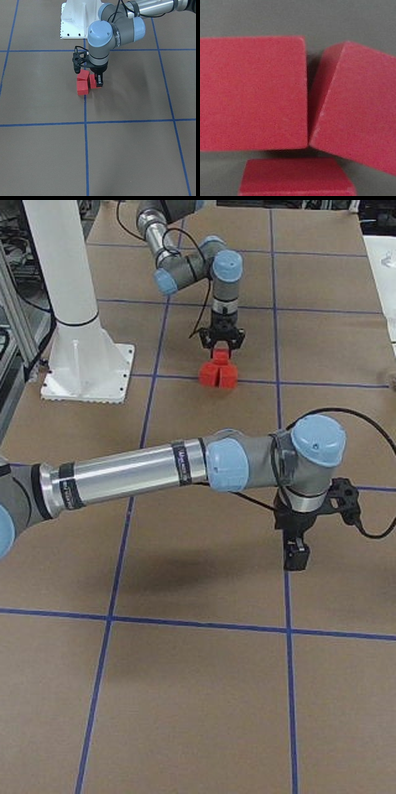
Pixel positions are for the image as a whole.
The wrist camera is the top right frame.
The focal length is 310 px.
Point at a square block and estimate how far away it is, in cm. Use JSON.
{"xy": [249, 94], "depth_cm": 13.7}
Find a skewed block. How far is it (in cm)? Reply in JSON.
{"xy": [379, 108], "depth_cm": 14.0}
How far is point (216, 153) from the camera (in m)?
0.187
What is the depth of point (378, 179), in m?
0.189
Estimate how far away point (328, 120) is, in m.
0.139
